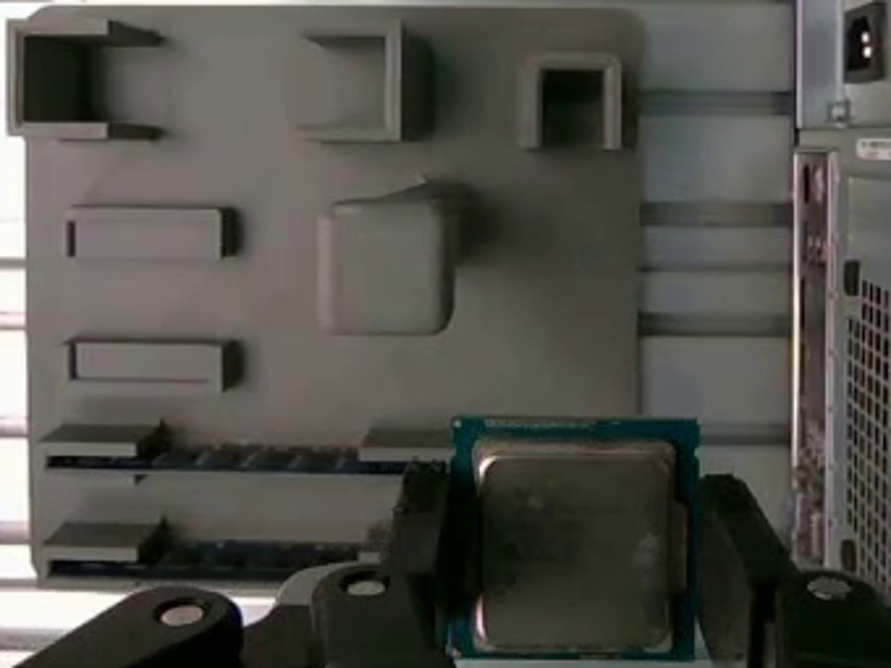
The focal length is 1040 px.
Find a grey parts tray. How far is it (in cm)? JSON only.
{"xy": [331, 229], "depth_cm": 22.7}
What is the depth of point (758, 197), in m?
0.370
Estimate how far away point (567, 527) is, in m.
0.155
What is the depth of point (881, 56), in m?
0.313
